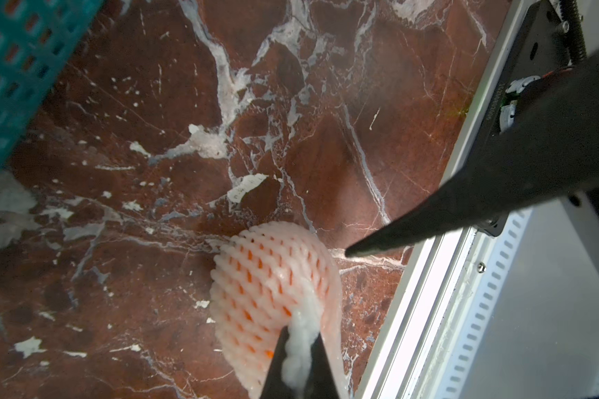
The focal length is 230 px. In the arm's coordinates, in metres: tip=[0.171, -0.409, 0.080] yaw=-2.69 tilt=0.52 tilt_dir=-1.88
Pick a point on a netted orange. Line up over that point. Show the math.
Netted orange: at (258, 284)
Where the gripper would land: (265, 276)
Gap right in the picture: about -0.015 m
Gap up in the picture: about 0.020 m (measured in the arm's xy plane; from this camera angle, the point appears below the landing spot)
Picture right, in the arm's axes = (cos(yaw), sin(yaw)) = (cos(-2.69), sin(-2.69)) = (-0.900, -0.436)
Picture up, in the arm's axes = (-sin(yaw), cos(yaw)) = (0.436, -0.900)
Move = gap right * picture right + gap up * picture up = -0.015 * (-0.900, -0.436) + 0.020 * (0.436, -0.900) = (0.022, -0.011) m
New position = tip + move = (0.171, -0.409) + (0.022, -0.011) = (0.193, -0.420) m
Length of the move = sqrt(0.022^2 + (-0.011)^2) = 0.025 m
Lined up before moving (within 0.02 m)? 0.025 >= 0.02, so no
